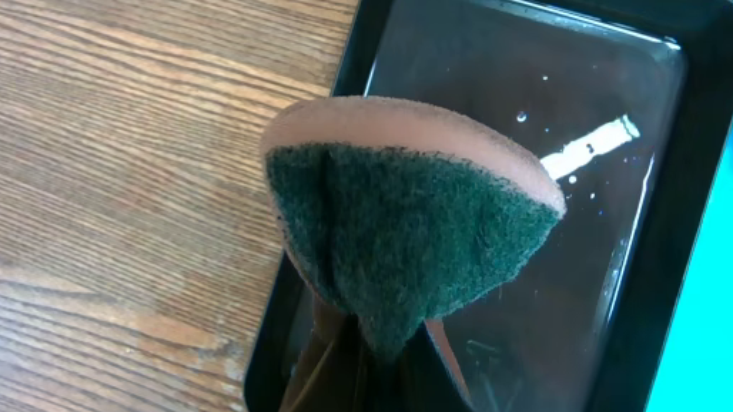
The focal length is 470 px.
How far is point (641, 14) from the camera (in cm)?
24.8
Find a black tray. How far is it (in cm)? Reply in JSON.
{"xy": [639, 203], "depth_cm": 25.5}
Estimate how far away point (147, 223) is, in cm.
28.3
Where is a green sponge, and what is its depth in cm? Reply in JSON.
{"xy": [409, 225], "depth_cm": 7.8}
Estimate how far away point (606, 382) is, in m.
0.246
